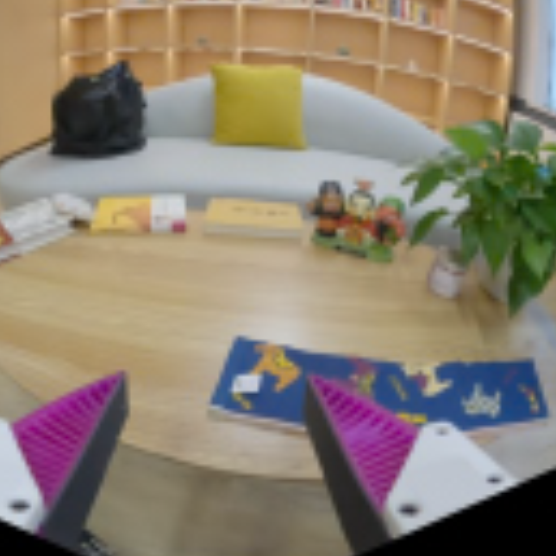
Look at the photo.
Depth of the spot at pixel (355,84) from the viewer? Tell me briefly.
I'd say 109.3 inches.
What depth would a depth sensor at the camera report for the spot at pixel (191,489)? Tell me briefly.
The camera is 29.8 inches from the spot at pixel (191,489).
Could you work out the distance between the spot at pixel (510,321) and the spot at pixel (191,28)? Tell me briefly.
122.8 inches or so.
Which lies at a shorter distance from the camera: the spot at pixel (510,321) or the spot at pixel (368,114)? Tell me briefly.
The nearer one is the spot at pixel (510,321).
